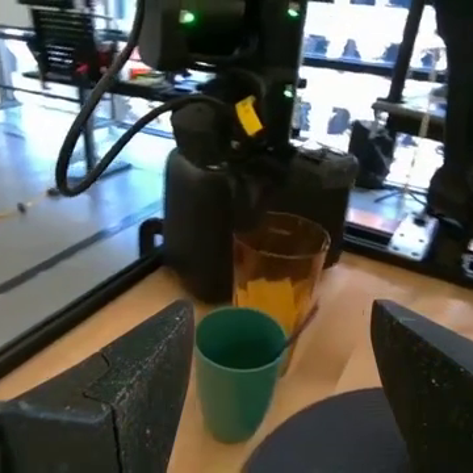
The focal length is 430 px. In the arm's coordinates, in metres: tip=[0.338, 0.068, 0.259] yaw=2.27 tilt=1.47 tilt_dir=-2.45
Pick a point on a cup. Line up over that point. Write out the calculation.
Cup: at (238, 355)
Going straight down, the gripper lands: below the image
Gap right in the image ≈ 0.006 m
Gap up in the image ≈ 0.218 m
Image right, in the arm's axes = (cos(yaw), sin(yaw)) = (cos(2.27), sin(2.27)) = (-0.644, 0.765)
Image up, in the arm's axes = (-sin(yaw), cos(yaw)) = (-0.765, -0.644)
Move = gap right * image right + gap up * image up = 0.006 * (-0.644, 0.765) + 0.218 * (-0.765, -0.644) = (-0.171, -0.136) m
New position = tip + move = (0.338, 0.068) + (-0.171, -0.136) = (0.167, -0.068) m
Length of the move = sqrt((-0.171)^2 + (-0.136)^2) = 0.218 m
Lined up to begin with (within 0.02 m)? 0.218 >= 0.02, so no
